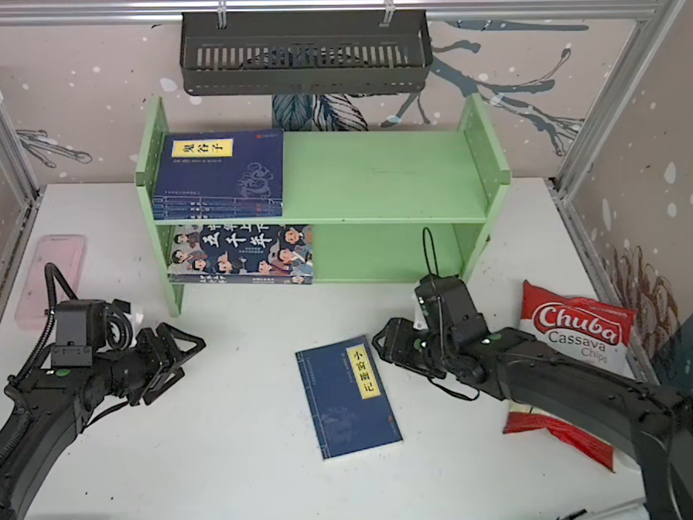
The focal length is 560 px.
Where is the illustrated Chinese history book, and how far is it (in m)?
(199, 253), 0.923 m
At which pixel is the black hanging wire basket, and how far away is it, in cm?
(241, 53), 107.7 cm
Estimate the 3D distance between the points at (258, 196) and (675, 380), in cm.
77.4
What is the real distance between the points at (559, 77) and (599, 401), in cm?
75.9
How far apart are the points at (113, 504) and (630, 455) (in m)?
0.67
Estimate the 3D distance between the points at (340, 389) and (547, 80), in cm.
70.6
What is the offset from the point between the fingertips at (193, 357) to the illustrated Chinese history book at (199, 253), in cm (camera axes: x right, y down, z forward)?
-0.1, -15.5, 7.2
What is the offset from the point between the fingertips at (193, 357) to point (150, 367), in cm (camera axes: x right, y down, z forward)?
-4.6, -0.8, -9.4
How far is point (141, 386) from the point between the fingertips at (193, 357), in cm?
10.9
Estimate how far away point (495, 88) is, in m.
1.09
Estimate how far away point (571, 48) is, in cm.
102.5
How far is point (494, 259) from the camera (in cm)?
109.4
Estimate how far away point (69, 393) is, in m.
0.60
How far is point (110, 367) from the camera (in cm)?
72.2
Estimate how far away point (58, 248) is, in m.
1.10
